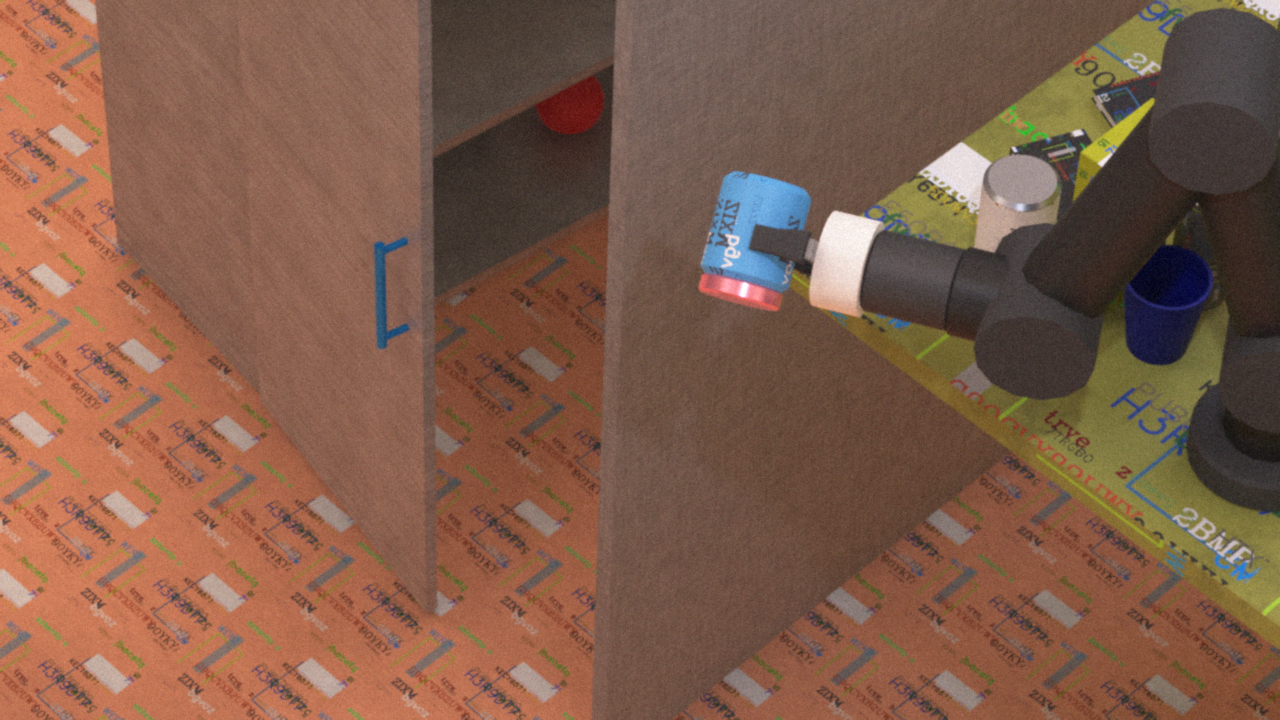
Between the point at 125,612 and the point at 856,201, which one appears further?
the point at 125,612

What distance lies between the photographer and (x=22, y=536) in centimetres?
457.2

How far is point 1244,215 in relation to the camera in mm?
3236

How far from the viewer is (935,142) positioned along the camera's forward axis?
4.124 m

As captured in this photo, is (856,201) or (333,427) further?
(333,427)

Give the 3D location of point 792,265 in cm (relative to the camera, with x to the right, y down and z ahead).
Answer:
(12.4, -7.7, 341.4)

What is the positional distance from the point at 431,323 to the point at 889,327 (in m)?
0.739

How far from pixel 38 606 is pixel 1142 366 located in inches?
57.53

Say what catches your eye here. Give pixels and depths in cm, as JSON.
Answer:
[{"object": "cup", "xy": [1166, 304], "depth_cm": 356.8}]

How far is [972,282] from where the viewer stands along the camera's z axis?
3.350 m

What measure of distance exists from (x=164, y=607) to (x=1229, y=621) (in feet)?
3.774

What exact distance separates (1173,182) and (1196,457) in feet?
1.068

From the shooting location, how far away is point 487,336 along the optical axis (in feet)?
15.706

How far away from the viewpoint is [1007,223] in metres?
3.517

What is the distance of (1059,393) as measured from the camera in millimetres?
3362

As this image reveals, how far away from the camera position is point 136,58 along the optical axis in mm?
4559

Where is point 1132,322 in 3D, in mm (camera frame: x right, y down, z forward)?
(414, -31, 3523)

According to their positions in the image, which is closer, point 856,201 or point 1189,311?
point 1189,311
